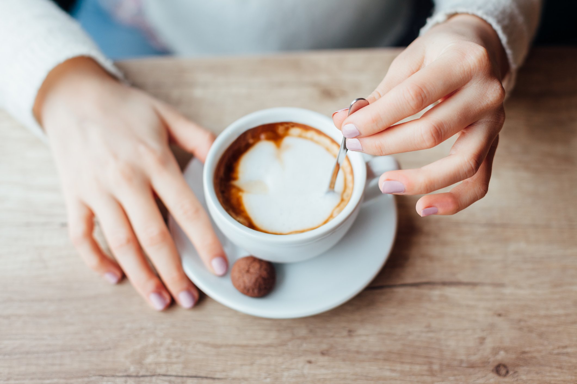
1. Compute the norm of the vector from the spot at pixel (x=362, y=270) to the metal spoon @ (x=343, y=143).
8.7 centimeters
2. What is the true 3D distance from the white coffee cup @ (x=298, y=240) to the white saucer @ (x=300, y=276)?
4.6 centimeters
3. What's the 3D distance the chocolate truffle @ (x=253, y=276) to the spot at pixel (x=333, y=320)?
6.6 centimeters
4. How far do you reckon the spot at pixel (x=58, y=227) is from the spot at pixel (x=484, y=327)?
31.4 centimeters
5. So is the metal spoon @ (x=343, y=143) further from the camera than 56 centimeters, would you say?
no
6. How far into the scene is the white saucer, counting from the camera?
31.2 centimeters
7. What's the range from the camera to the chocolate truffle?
29.3 centimeters
